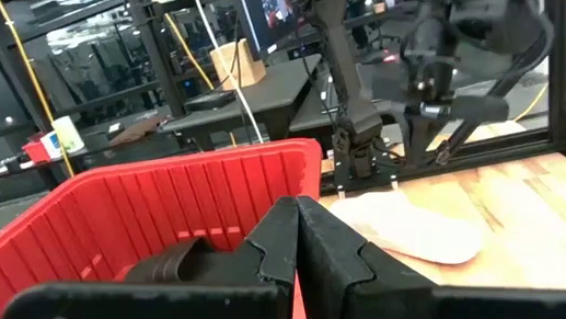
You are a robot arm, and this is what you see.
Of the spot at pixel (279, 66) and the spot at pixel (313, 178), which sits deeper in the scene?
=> the spot at pixel (279, 66)
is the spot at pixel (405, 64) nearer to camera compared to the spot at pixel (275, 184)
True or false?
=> true
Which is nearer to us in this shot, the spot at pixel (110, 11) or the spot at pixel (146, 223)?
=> the spot at pixel (146, 223)
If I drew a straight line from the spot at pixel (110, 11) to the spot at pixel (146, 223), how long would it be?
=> approx. 403.8cm
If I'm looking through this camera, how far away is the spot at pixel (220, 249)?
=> approx. 63.8cm
